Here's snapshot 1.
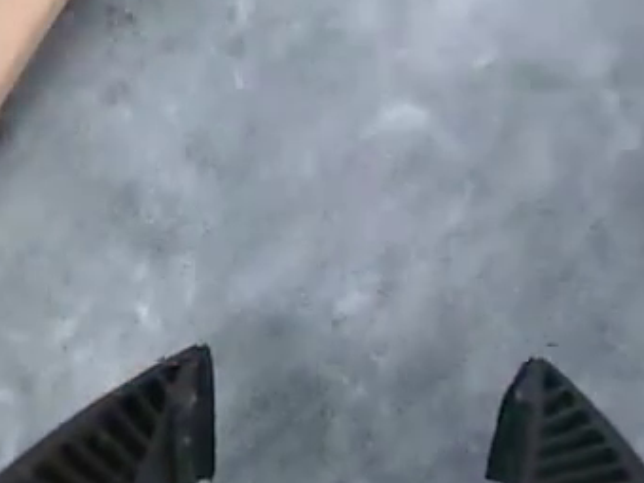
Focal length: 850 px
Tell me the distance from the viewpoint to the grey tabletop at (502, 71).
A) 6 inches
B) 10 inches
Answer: A)
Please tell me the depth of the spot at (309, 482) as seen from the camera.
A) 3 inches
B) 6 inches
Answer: B)
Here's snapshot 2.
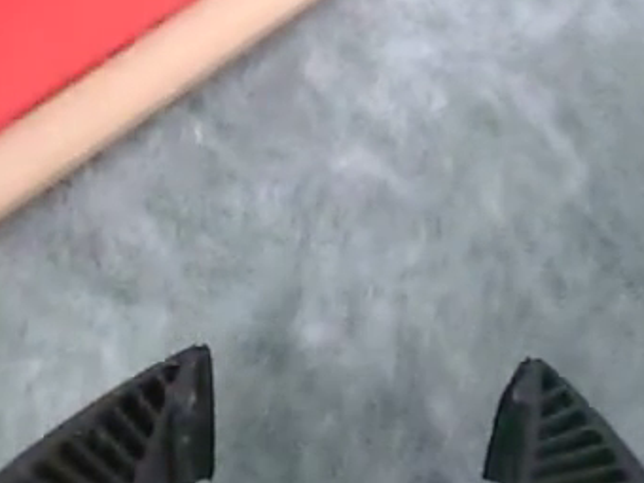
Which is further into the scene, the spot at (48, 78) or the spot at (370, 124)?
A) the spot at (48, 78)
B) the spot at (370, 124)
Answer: B)
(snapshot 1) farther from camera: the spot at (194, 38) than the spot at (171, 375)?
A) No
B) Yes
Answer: B)
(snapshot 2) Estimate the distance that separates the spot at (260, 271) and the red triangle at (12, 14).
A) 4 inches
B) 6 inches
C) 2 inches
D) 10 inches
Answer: C)
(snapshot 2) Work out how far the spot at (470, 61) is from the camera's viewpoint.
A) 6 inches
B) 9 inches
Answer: A)
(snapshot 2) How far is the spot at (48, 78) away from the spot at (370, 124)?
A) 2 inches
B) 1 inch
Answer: A)
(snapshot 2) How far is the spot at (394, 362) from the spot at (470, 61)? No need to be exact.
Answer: 2 inches.
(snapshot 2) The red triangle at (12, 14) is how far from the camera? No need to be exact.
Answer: 5 inches.
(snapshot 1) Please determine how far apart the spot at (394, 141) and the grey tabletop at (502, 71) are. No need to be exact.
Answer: 1 inch.
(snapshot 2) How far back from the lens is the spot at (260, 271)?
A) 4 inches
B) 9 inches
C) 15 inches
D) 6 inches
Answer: D)
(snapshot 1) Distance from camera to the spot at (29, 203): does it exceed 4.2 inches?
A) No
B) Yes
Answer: B)
